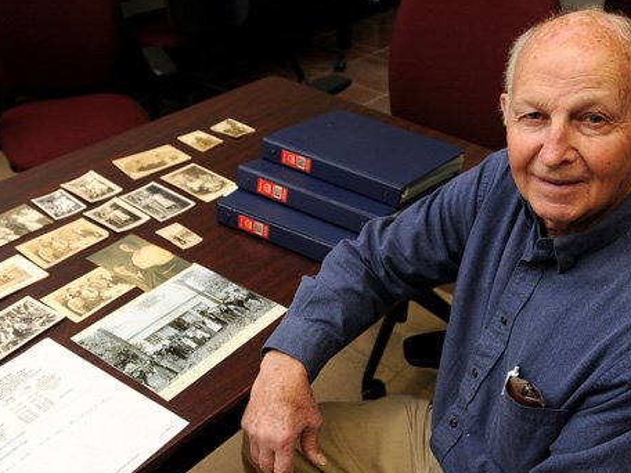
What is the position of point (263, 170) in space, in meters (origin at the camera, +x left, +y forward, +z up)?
(0.11, 1.48, 0.14)

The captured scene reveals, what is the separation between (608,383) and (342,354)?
146cm

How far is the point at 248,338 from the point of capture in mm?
1196

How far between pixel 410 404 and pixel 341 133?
600 mm

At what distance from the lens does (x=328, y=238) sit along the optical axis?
54.0 inches

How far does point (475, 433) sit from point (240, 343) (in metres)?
0.41

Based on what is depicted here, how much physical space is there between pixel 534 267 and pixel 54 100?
2041mm

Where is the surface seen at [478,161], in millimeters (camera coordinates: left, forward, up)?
(-384, 1700, 178)

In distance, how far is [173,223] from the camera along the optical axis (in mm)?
1455

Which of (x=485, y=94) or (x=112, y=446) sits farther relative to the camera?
(x=485, y=94)

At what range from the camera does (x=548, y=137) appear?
0.96m

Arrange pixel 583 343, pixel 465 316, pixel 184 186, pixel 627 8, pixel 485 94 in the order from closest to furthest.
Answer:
pixel 583 343
pixel 465 316
pixel 184 186
pixel 485 94
pixel 627 8

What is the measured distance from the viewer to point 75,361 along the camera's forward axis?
3.68 ft

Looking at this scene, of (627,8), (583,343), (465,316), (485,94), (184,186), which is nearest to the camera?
(583,343)

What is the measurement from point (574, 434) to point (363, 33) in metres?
4.44

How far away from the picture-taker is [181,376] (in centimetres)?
111

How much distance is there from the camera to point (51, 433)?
39.5 inches

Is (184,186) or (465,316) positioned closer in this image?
(465,316)

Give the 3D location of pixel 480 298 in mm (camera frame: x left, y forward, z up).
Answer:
(-270, 1171, -101)

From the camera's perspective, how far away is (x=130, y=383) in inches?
43.0

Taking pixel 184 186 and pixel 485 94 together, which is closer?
pixel 184 186

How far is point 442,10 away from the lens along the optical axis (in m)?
2.06

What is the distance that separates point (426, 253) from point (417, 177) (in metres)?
0.22
